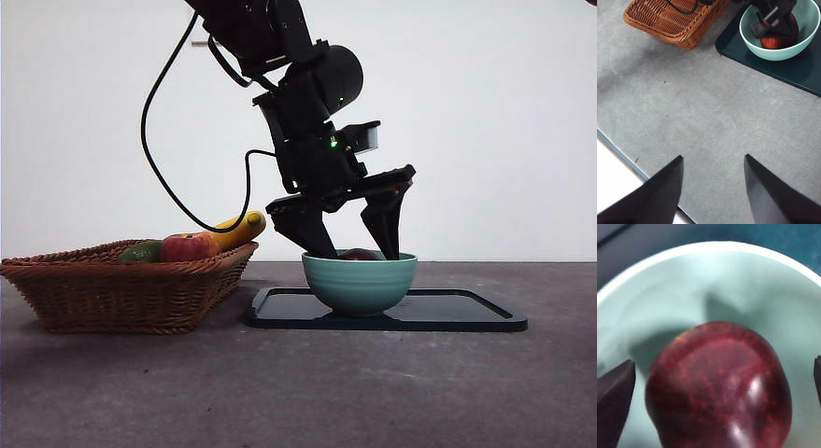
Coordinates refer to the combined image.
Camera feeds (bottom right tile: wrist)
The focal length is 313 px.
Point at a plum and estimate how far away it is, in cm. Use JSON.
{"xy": [720, 391], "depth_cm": 10.8}
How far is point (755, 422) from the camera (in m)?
0.11
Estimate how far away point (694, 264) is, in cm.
13.3
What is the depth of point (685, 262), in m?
0.13
